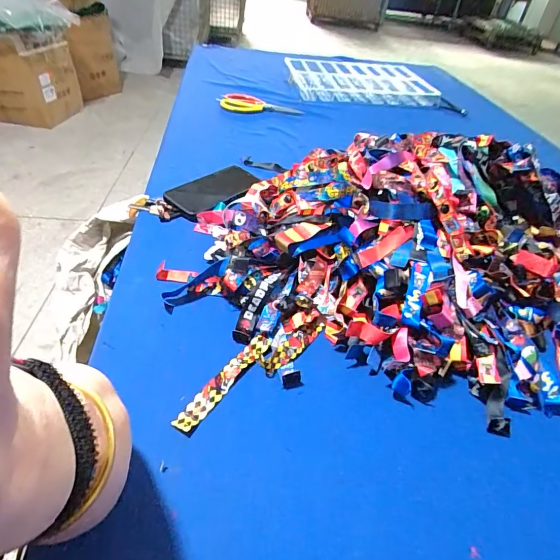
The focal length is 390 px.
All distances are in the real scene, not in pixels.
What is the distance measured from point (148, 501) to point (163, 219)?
402 mm

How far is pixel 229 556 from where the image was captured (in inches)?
11.37

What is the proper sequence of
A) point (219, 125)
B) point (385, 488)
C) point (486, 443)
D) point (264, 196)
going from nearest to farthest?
point (385, 488)
point (486, 443)
point (264, 196)
point (219, 125)

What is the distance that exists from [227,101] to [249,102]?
0.059 meters

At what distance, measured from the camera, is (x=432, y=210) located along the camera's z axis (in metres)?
0.497

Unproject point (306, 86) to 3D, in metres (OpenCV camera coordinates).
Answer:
(0.085, -0.628, 1.270)

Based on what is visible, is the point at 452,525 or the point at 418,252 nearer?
the point at 452,525

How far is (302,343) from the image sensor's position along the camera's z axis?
441mm

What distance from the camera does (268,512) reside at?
0.315m

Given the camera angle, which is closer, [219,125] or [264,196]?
[264,196]

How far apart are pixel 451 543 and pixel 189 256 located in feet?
1.455

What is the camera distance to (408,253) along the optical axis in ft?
1.537

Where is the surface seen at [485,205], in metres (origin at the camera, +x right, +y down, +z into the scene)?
(0.272, -0.098, 0.517)

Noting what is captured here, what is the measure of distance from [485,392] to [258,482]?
0.251 m

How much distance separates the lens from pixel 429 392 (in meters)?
0.399

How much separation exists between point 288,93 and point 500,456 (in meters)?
1.090

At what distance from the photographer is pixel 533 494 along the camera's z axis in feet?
1.162

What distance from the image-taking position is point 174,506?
30.9cm

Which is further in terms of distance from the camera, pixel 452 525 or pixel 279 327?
pixel 279 327

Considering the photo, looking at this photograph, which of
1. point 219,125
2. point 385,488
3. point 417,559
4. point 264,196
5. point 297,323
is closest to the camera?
point 417,559

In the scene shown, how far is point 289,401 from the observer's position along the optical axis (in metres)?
0.392

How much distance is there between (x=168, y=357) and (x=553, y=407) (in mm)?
408

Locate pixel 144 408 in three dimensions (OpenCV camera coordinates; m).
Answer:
(-0.125, 0.119, 0.363)
